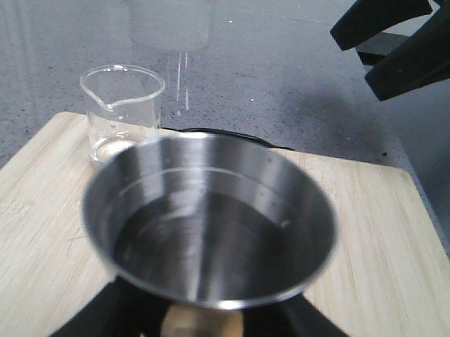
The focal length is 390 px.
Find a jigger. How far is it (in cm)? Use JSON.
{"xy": [217, 229], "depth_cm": 10.6}
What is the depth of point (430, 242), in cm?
23.8
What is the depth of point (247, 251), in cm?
10.4
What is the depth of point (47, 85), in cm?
39.2
